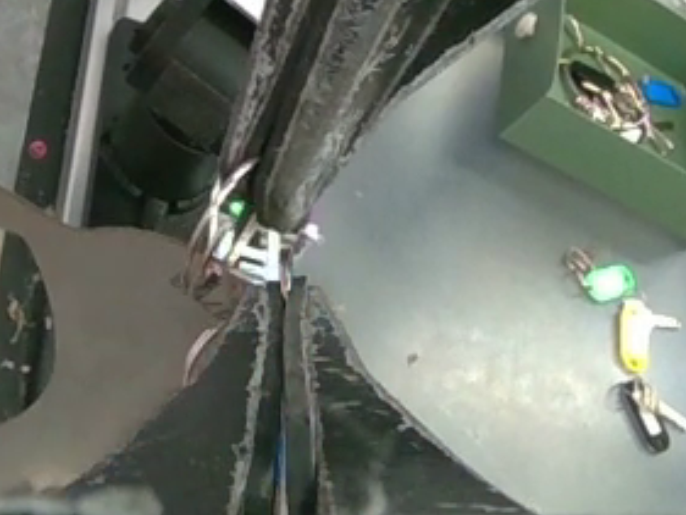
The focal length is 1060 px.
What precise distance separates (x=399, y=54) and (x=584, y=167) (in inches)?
25.71

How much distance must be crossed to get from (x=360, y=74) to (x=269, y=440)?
6.3 centimetres

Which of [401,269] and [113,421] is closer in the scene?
[113,421]

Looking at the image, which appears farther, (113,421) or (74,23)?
(74,23)

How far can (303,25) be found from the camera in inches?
5.48

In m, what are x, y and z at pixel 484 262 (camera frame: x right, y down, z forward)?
(0.092, 0.002, 0.703)

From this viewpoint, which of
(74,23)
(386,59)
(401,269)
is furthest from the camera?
(401,269)

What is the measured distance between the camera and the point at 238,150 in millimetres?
147

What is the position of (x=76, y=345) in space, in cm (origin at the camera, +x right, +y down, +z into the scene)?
(-4.5, 1.5, 17.8)

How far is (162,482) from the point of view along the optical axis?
0.264 feet

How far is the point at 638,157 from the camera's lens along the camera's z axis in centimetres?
76.4

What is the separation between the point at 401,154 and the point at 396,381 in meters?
0.168

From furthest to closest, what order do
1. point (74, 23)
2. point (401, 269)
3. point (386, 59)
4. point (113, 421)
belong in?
point (401, 269) → point (74, 23) → point (113, 421) → point (386, 59)

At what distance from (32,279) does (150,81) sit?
12.7 cm

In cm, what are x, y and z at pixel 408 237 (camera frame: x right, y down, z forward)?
(4.1, -1.3, 67.8)

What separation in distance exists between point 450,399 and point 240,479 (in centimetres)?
56.0

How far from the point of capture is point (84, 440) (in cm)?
18.6

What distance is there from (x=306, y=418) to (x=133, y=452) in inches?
0.63

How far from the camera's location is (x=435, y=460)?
87 mm

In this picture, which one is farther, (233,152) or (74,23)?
(74,23)

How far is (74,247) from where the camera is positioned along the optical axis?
168mm

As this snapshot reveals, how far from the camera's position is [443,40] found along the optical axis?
16.5 cm

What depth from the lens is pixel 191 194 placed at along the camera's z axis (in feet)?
1.894
